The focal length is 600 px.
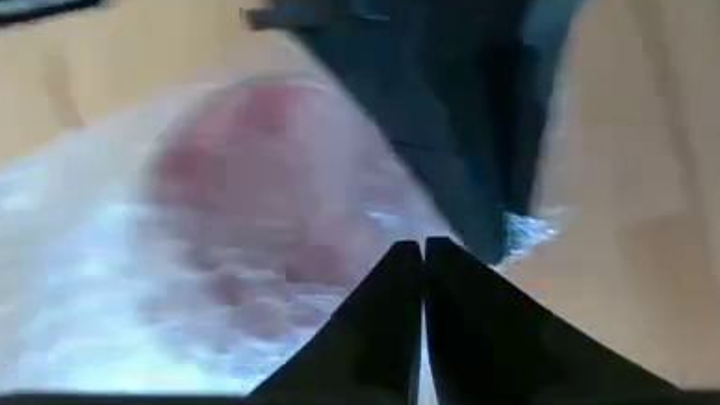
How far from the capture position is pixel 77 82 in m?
0.26

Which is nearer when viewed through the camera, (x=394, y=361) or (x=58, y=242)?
(x=394, y=361)

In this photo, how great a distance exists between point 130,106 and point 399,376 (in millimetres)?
237

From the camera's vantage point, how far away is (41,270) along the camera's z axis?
0.26m

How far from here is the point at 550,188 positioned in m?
0.28

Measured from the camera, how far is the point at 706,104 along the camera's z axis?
0.944ft

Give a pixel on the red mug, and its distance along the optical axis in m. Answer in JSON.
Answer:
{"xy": [253, 173], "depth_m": 0.271}

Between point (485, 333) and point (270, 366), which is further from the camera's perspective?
point (270, 366)

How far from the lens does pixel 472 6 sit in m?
0.12

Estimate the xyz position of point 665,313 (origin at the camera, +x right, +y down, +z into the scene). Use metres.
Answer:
(0.146, 0.052, 0.286)

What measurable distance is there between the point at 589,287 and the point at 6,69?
28.1 cm

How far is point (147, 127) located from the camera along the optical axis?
10.50 inches

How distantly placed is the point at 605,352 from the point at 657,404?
29 millimetres

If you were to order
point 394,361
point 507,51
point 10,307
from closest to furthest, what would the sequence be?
1. point 394,361
2. point 507,51
3. point 10,307

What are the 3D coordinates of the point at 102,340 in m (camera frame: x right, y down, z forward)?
(-0.112, 0.060, 0.267)

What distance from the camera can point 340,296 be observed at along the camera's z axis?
0.899ft

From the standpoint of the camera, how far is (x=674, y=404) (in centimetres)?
3.6

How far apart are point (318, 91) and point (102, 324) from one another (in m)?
0.14
